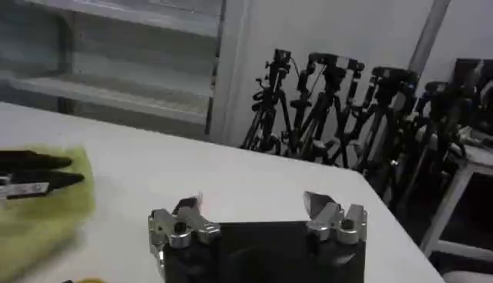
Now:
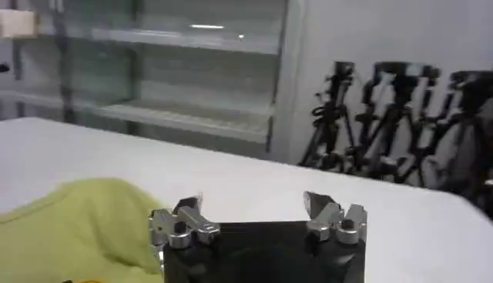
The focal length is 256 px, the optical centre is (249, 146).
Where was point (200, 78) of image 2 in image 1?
[141, 55]
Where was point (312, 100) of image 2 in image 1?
[253, 85]
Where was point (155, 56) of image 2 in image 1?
[88, 27]
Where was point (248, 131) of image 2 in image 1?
[189, 112]
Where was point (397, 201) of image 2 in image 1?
[309, 176]
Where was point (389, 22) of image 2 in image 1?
[326, 16]
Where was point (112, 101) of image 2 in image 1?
[36, 74]
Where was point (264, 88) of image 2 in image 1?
[204, 70]
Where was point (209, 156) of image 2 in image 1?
[142, 135]
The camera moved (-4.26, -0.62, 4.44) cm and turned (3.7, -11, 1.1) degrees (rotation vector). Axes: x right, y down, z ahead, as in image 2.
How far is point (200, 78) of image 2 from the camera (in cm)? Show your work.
Same point in image 1: (141, 55)
Lens distortion: small
With the camera's turn undone = (141, 55) rotated by (-3.7, 11, -1.1) degrees = (195, 79)
Parallax in x = 195 - 200 = -5 px, too small to triangulate
Estimated depth ≈ 145.3 cm
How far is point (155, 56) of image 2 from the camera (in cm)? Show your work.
Same point in image 1: (88, 27)
Lens distortion: small
With the camera's turn undone = (88, 27) rotated by (-3.7, 11, -1.1) degrees = (151, 59)
Parallax in x = 151 - 155 = -4 px, too small to triangulate
Estimated depth ≈ 148.0 cm
